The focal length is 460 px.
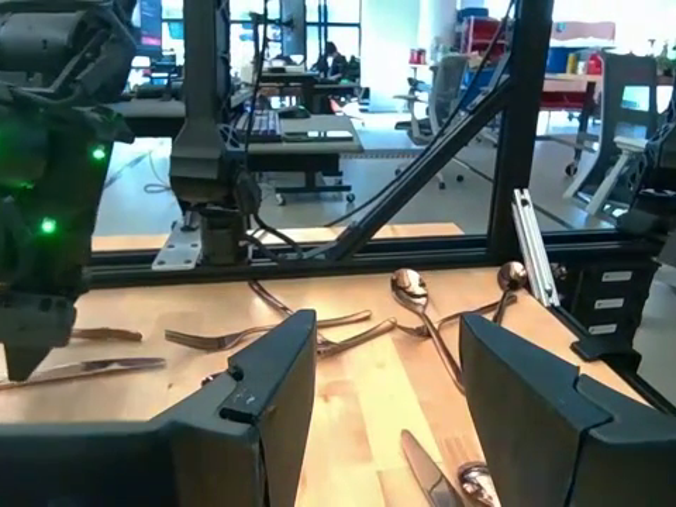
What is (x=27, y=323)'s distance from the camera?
11.32 inches

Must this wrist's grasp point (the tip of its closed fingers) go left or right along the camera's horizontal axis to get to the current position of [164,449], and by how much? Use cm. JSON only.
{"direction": "left", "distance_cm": 2.8}

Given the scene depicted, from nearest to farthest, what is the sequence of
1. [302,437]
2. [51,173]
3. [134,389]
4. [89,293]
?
1. [302,437]
2. [51,173]
3. [134,389]
4. [89,293]

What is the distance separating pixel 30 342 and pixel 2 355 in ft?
0.58

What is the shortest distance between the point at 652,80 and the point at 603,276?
2318 millimetres

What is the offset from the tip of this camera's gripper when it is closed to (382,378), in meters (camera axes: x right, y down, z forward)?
(0.024, 0.087, 0.281)

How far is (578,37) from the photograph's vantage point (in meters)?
3.49

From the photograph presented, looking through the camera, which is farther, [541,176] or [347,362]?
[541,176]

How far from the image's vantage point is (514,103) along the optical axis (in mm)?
529

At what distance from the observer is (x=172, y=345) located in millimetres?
436

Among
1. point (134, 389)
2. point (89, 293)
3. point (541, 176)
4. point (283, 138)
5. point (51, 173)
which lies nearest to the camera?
point (51, 173)

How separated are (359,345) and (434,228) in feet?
1.09

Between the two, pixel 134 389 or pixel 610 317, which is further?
pixel 610 317

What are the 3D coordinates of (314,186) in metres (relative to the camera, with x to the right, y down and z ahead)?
(-0.171, -0.508, 3.486)

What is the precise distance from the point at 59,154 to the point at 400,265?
1.268 feet

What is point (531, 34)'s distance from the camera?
49.8 cm

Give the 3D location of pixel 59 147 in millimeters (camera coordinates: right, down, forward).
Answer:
(-187, -72, 313)

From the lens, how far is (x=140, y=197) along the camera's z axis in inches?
133.59

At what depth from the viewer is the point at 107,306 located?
1.651 feet

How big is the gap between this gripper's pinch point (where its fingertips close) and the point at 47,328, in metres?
0.27

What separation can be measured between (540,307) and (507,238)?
0.375 feet

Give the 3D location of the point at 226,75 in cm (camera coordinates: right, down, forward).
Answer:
(-12.0, -19.2, 49.7)

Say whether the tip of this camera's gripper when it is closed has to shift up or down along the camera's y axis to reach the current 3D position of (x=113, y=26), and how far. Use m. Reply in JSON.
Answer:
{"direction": "up", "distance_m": 0.181}

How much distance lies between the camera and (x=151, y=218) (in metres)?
2.98

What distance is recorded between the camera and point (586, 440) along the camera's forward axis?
59 mm

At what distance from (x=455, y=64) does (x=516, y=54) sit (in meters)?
3.40

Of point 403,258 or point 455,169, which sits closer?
point 403,258
